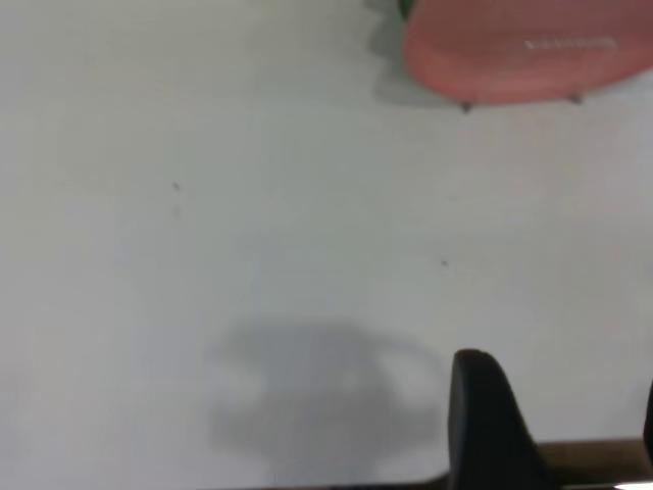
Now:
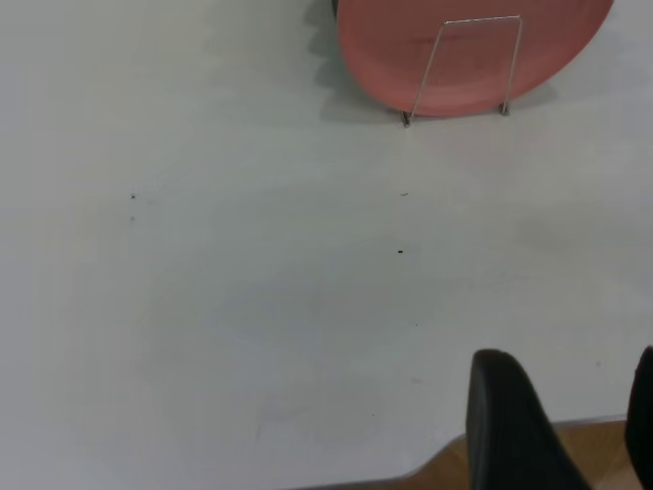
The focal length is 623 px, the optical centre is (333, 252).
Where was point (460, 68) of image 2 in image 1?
[536, 58]
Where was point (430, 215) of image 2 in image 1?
[480, 227]
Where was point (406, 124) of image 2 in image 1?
[464, 105]
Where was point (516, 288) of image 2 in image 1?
[563, 320]
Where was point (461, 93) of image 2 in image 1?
[533, 77]
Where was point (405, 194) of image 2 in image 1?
[455, 199]
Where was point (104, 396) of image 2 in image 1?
[147, 416]
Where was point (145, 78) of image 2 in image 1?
[166, 26]
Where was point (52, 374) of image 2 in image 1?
[96, 389]
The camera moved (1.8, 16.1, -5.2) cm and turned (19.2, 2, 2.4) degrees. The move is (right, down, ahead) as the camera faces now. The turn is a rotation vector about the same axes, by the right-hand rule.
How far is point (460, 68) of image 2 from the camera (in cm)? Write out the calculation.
Same point in image 1: (536, 58)
Lens distortion: small
Corrected for the turn = (536, 58) rotated by (-19.2, -2, -2.4) degrees = (500, 266)
Parallax in y = 266 − 68 = 198 px
Pixels from centre = 266 − 252 = 14 px
Depth = (focal length × move down − pixels from centre × move ahead) ÷ parallax = (623 × 16.1 − 14 × (-5.2)) ÷ 198 = (10030.3 − (-72.8)) ÷ 198 = 10103.1 ÷ 198 = 51.0 cm
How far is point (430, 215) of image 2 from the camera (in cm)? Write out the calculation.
Same point in image 1: (480, 227)
Lens distortion: small
Corrected for the turn = (480, 227) rotated by (-19.2, -2, -2.4) degrees = (466, 435)
Parallax in y = 435 − 215 = 220 px
Pixels from centre = 435 − 252 = 183 px
Depth = (focal length × move down − pixels from centre × move ahead) ÷ parallax = (623 × 16.1 − 183 × (-5.2)) ÷ 220 = (10030.3 − (-951.6)) ÷ 220 = 10981.9 ÷ 220 = 49.9 cm
